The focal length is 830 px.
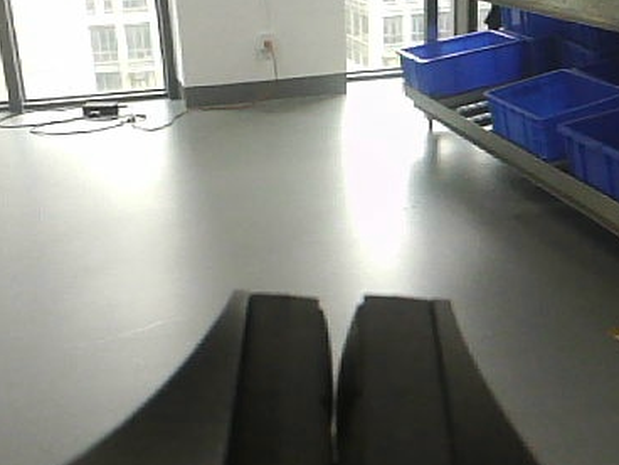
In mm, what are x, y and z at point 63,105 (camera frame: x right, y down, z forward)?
(-1250, -649, 4228)

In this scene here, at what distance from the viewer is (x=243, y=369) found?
0.098m

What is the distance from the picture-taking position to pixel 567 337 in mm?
1898

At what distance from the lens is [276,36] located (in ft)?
13.465

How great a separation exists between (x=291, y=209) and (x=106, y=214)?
24.49 inches

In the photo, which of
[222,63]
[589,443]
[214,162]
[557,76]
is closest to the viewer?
[589,443]

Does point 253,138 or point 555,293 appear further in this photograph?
point 253,138

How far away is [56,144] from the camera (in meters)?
3.609

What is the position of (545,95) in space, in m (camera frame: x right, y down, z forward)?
(0.806, -0.466, 2.793)

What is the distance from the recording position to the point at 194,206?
110.88 inches

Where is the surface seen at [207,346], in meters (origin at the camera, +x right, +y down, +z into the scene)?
(-0.013, 0.014, 0.107)

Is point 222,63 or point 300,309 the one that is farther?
point 222,63

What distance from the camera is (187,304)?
7.094 feet

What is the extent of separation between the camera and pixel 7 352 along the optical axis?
1.984m

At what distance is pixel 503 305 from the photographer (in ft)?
6.733

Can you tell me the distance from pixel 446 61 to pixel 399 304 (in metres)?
3.208

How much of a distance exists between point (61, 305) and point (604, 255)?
146.3 cm

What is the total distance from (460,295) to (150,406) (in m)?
2.068

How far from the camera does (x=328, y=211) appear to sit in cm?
269.7

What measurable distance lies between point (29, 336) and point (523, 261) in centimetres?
129.3

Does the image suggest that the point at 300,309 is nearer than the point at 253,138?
Yes

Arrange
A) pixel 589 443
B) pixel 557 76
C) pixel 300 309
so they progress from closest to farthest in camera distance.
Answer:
pixel 300 309
pixel 589 443
pixel 557 76

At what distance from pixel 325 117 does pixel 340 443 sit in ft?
12.318
